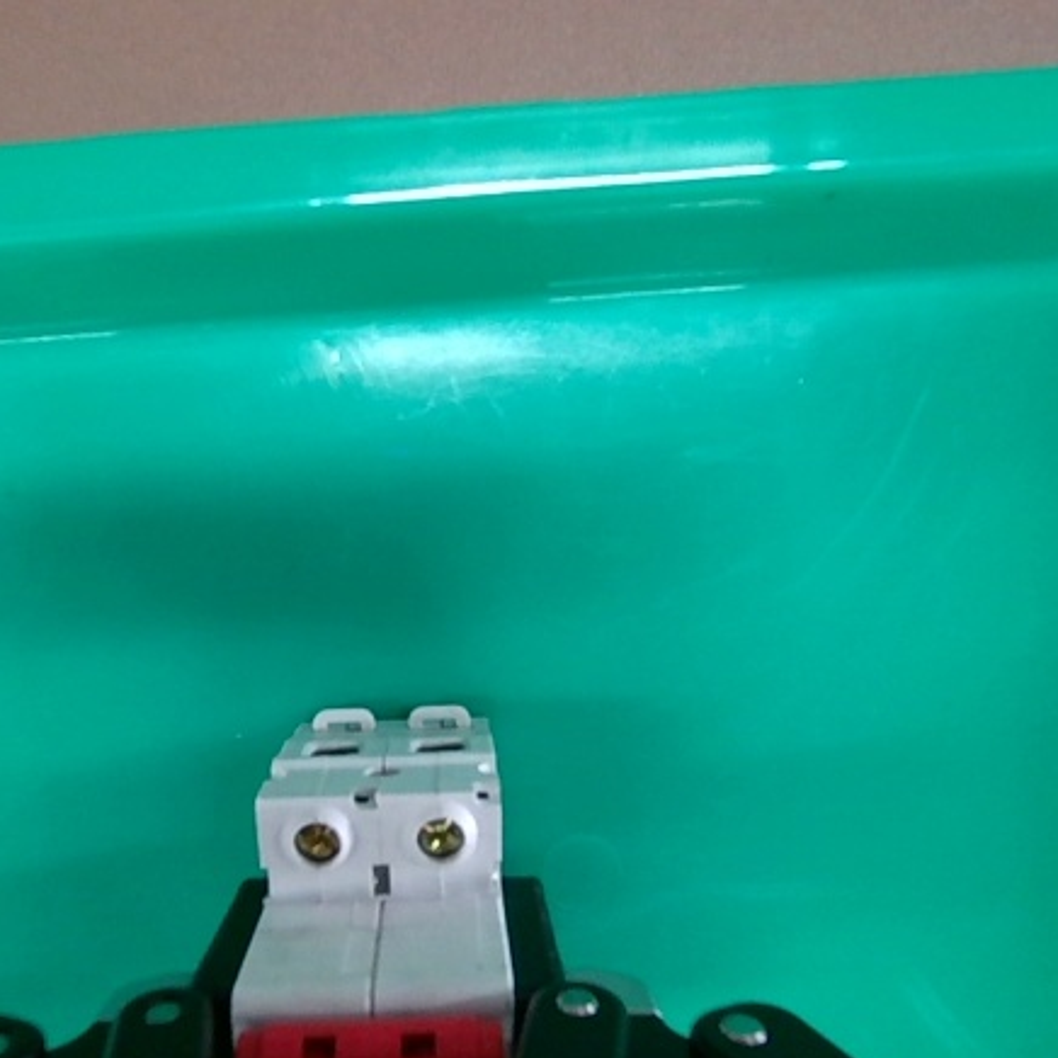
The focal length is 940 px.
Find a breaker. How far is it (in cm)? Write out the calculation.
Location: (374, 983)
Edges: (253, 935), (505, 935)
Size in pixels = 505 − 253 = 252 px
Physical size ≈ 3.5 cm
Distance = focal length × physical size ÷ size in pixels = 940 × 3.5 ÷ 252 = 13.1 cm
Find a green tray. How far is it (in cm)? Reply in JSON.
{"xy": [751, 442], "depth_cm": 16.8}
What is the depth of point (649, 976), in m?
0.187
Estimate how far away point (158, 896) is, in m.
0.182
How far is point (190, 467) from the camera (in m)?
0.168
